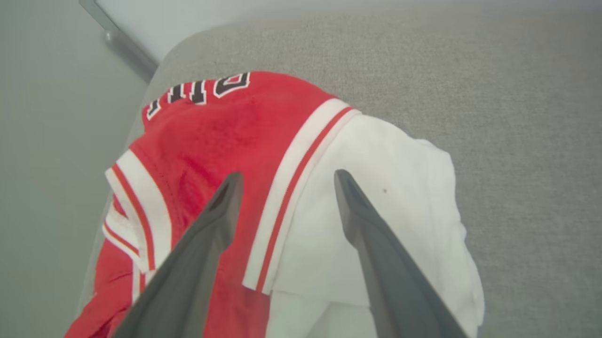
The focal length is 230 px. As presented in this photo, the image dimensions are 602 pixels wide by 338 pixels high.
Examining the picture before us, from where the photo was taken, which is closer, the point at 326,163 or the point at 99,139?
the point at 326,163

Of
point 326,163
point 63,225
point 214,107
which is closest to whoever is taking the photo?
point 326,163

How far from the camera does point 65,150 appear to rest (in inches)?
14.44

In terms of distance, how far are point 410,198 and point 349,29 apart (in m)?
0.205

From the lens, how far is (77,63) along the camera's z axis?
380 mm

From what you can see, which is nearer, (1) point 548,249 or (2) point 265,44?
(1) point 548,249

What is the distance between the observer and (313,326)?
124 mm

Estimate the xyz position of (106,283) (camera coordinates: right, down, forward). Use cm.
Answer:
(-13.7, 8.7, 15.7)

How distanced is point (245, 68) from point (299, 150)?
0.154m

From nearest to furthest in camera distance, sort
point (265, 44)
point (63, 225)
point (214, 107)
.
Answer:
point (214, 107)
point (265, 44)
point (63, 225)

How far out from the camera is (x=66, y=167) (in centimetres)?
37.0

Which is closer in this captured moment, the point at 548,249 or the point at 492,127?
the point at 548,249

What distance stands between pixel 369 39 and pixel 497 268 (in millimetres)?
222

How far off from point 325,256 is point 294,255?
18 millimetres

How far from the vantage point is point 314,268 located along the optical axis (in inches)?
5.03

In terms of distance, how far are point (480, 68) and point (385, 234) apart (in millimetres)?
213

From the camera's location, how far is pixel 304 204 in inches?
5.19

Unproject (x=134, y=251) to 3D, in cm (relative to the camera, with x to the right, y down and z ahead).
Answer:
(-11.1, 6.1, 15.2)

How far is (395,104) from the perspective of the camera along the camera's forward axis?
0.631 feet

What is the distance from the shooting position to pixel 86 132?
404mm

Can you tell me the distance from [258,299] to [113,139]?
0.499m

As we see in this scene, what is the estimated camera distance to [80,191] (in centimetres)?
39.3

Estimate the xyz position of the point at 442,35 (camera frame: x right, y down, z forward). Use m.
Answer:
(0.141, -0.126, 0.224)
